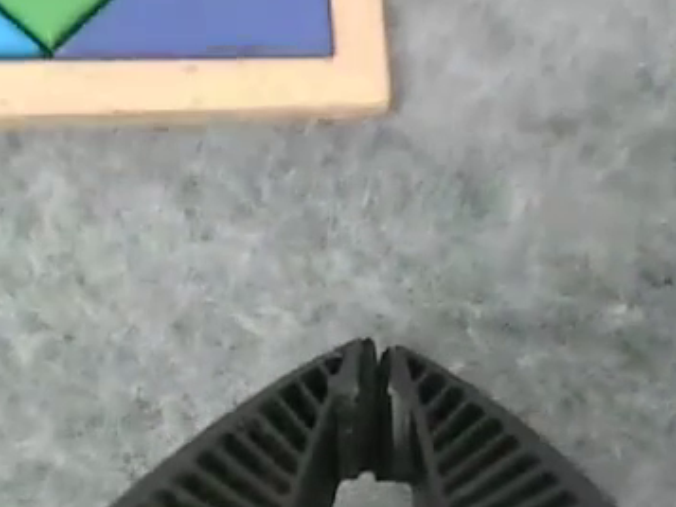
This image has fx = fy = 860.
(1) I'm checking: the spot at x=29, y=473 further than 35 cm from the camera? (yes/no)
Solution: no
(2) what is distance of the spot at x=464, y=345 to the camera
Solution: roughly 16.3 cm
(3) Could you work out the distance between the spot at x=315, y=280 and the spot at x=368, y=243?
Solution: roughly 1.3 cm
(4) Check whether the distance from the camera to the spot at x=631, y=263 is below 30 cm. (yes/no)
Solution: yes
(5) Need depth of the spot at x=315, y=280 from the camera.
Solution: roughly 16.1 cm
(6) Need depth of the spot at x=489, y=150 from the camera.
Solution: roughly 17.0 cm
